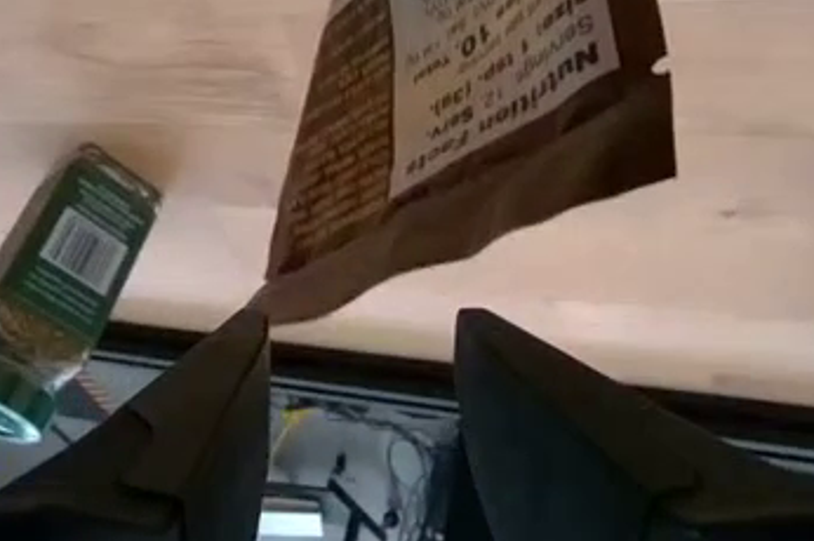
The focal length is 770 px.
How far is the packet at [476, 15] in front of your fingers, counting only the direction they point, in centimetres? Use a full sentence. Moving straight along its axis, the tool tip reaches the level of the packet at [476, 15] after 1.7 centimetres.
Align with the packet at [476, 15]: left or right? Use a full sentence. To reach the packet at [476, 15], the hand has to go right.
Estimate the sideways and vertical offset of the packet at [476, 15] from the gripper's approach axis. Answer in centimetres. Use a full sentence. The sideways and vertical offset from the gripper's axis to the packet at [476, 15] is 1.5 centimetres right and 4.3 centimetres up.
